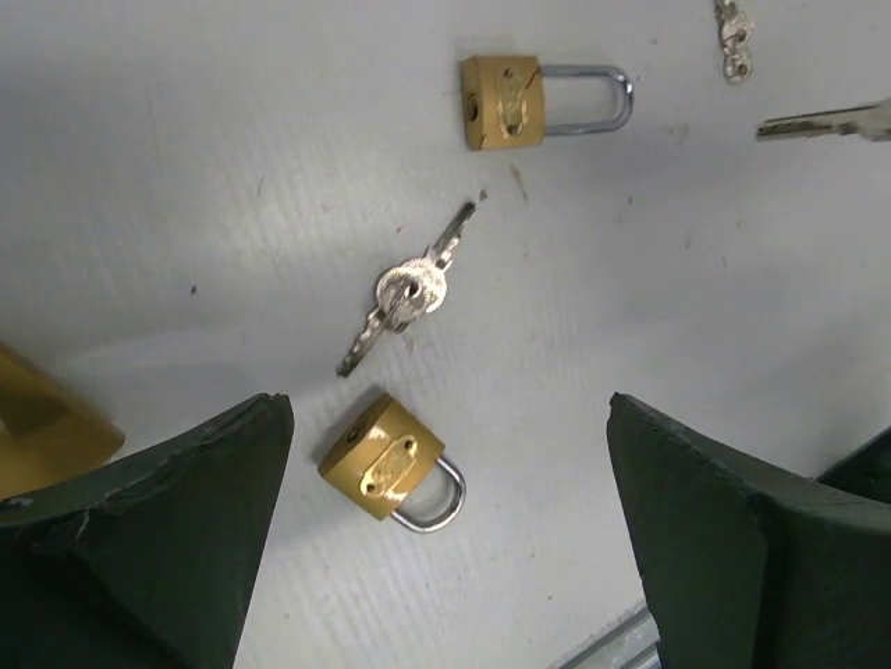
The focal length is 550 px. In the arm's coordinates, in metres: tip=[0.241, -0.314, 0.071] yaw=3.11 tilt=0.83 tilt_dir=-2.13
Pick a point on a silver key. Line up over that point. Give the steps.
Silver key: at (409, 291)
Going straight down, the gripper lands at: (376, 366)
Offset right in the image ≈ 0.012 m
Offset up in the image ≈ 0.026 m
Image right, in the arm's axes = (cos(yaw), sin(yaw)) = (cos(3.11), sin(3.11)) = (-1.000, 0.032)
Image up, in the arm's axes = (-sin(yaw), cos(yaw)) = (-0.032, -1.000)
Move = offset right * image right + offset up * image up = 0.012 * (-1.000, 0.032) + 0.026 * (-0.032, -1.000) = (-0.013, -0.026) m
New position = tip + move = (0.241, -0.314) + (-0.013, -0.026) = (0.228, -0.340) m
Length of the move = sqrt((-0.013)^2 + (-0.026)^2) = 0.029 m
Lined up already (within 0.02 m)? 0.029 >= 0.02, so no
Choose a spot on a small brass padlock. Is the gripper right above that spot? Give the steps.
Small brass padlock: at (384, 453)
Going straight down, the gripper lands at: (376, 366)
Offset right in the image ≈ -0.001 m
Offset up in the image ≈ -0.029 m
Image right, in the arm's axes = (cos(yaw), sin(yaw)) = (cos(3.11), sin(3.11)) = (-1.000, 0.032)
Image up, in the arm's axes = (-sin(yaw), cos(yaw)) = (-0.032, -1.000)
Move = offset right * image right + offset up * image up = -0.001 * (-1.000, 0.032) + (-0.029) * (-0.032, -1.000) = (0.002, 0.029) m
New position = tip + move = (0.241, -0.314) + (0.002, 0.029) = (0.243, -0.285) m
Length of the move = sqrt(0.002^2 + 0.029^2) = 0.029 m
Lined up (within 0.02 m)? 0.029 >= 0.02, so no
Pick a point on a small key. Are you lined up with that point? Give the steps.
Small key: at (868, 121)
Going straight down, the gripper lands at: (376, 366)
Offset right in the image ≈ 0.075 m
Offset up in the image ≈ 0.070 m
Image right, in the arm's axes = (cos(yaw), sin(yaw)) = (cos(3.11), sin(3.11)) = (-1.000, 0.032)
Image up, in the arm's axes = (-sin(yaw), cos(yaw)) = (-0.032, -1.000)
Move = offset right * image right + offset up * image up = 0.075 * (-1.000, 0.032) + 0.070 * (-0.032, -1.000) = (-0.077, -0.068) m
New position = tip + move = (0.241, -0.314) + (-0.077, -0.068) = (0.164, -0.382) m
Length of the move = sqrt((-0.077)^2 + (-0.068)^2) = 0.103 m
Lined up (within 0.02 m)? 0.103 >= 0.02, so no
